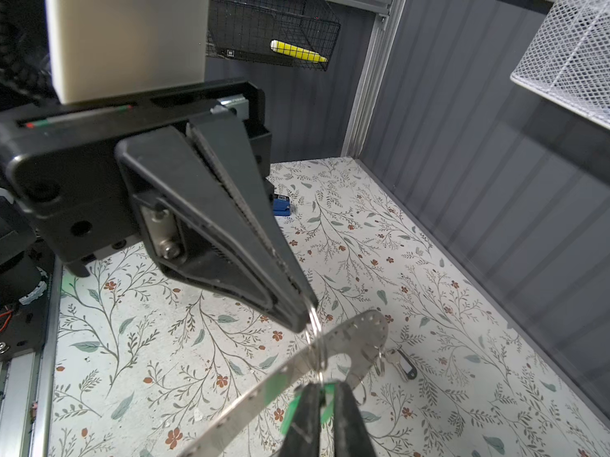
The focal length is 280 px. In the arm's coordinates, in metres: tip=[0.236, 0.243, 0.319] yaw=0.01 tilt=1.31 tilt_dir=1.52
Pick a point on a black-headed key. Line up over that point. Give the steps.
Black-headed key: at (407, 368)
Where the gripper would land: (325, 397)
Error right in the image: about 0.203 m
Error up in the image: about 0.160 m
Image right, in the arm's axes = (cos(yaw), sin(yaw)) = (cos(0.01), sin(0.01)) = (1.000, 0.010)
Image up, in the arm's axes = (-sin(yaw), cos(yaw)) = (-0.010, 1.000)
Move = error right * image right + error up * image up = 0.203 * (1.000, 0.010) + 0.160 * (-0.010, 1.000) = (0.201, 0.162) m
New position = tip + move = (0.236, 0.243) + (0.201, 0.162) = (0.437, 0.405) m
Length of the move = sqrt(0.201^2 + 0.162^2) = 0.258 m
Lined up before the move (within 0.02 m)? 0.258 >= 0.02, so no
